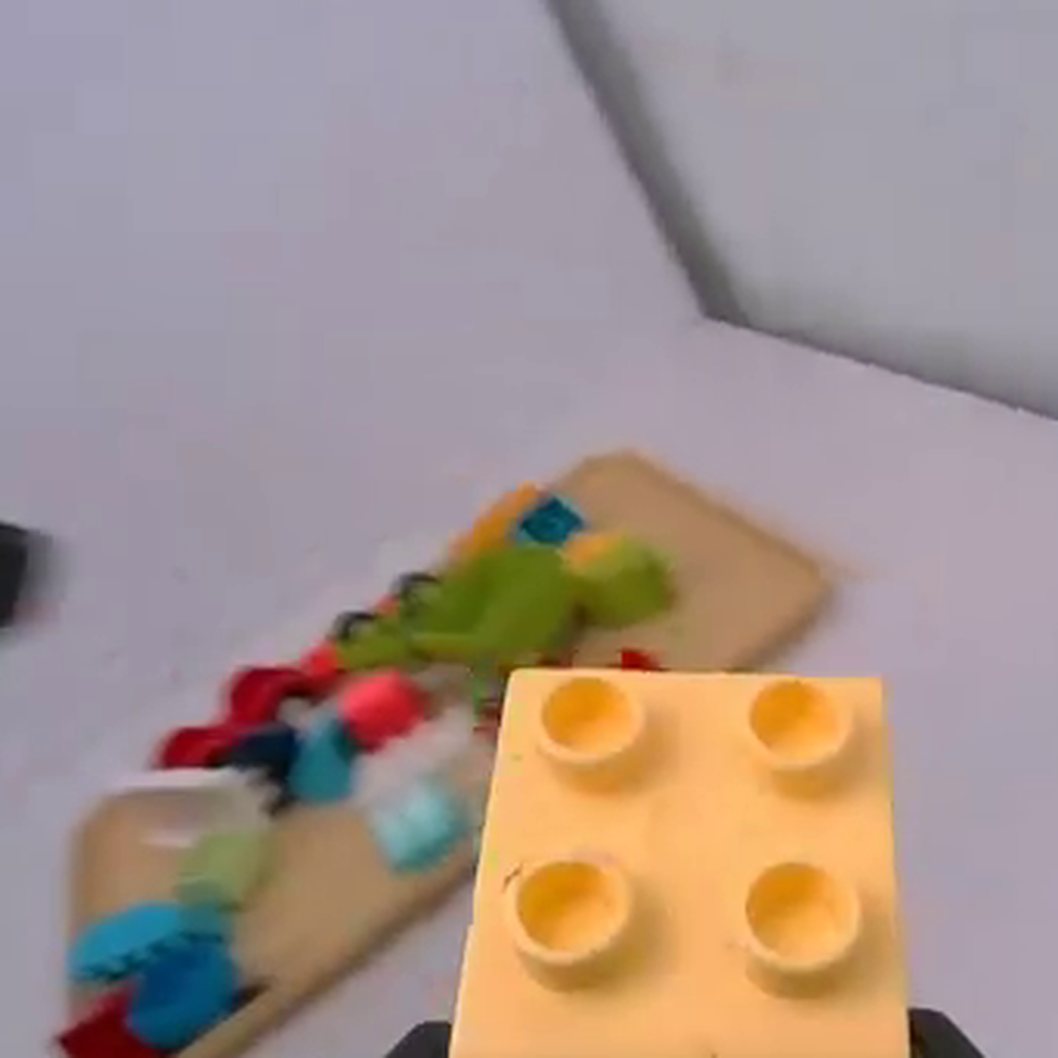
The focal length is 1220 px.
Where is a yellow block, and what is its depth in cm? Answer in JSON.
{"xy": [682, 1053], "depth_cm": 8.0}
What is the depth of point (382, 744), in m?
0.577
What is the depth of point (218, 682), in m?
0.755
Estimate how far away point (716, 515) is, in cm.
62.5
